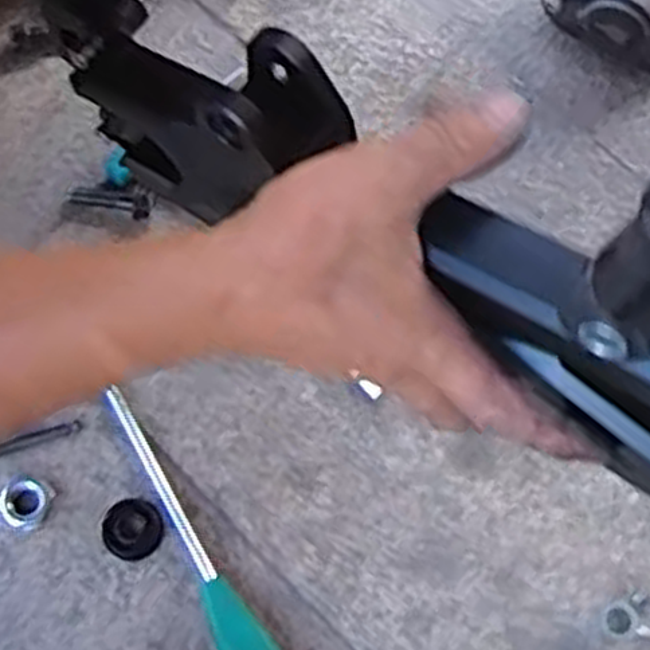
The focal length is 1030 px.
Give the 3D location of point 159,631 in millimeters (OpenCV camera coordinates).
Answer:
(-83, 153, 506)

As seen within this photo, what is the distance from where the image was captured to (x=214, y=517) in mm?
523

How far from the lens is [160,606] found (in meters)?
0.51

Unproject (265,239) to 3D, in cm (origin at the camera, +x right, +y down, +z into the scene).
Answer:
(-1.9, -2.7, 32.8)

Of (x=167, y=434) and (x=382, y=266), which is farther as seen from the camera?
(x=167, y=434)

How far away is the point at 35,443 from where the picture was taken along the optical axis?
0.53 meters

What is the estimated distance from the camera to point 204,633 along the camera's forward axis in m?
0.51

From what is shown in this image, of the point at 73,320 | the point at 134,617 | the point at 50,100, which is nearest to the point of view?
the point at 73,320

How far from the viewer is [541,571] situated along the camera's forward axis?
0.53m

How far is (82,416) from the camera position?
0.54 m

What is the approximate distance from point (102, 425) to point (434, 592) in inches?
7.50

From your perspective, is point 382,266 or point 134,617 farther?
point 134,617

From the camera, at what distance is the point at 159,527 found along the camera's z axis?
0.53 m

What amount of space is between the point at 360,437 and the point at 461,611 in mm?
101

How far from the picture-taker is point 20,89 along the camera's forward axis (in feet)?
1.93

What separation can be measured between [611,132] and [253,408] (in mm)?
267

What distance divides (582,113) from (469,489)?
9.26 inches

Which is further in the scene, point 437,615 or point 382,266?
point 437,615

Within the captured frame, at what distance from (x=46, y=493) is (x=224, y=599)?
10.6 centimetres

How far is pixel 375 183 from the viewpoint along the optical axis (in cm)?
32.9

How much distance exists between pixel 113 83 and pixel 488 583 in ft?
1.00

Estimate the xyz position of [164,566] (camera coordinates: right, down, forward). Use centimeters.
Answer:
(-8.2, 12.3, 51.8)

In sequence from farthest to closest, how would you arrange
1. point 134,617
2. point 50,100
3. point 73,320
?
point 50,100
point 134,617
point 73,320
